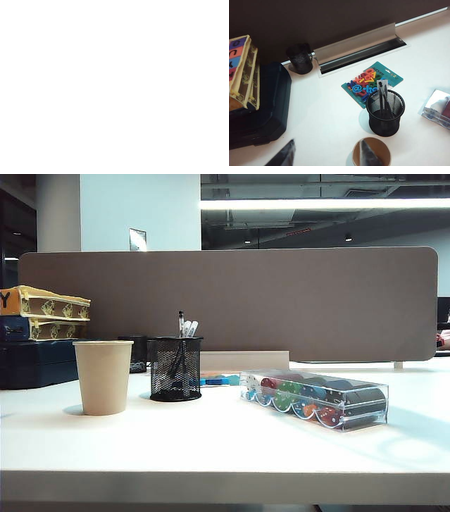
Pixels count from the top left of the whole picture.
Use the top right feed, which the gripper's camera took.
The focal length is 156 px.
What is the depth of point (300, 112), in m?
0.52
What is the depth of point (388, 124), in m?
0.37
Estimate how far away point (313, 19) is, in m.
0.59
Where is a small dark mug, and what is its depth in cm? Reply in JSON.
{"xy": [299, 58], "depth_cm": 59.5}
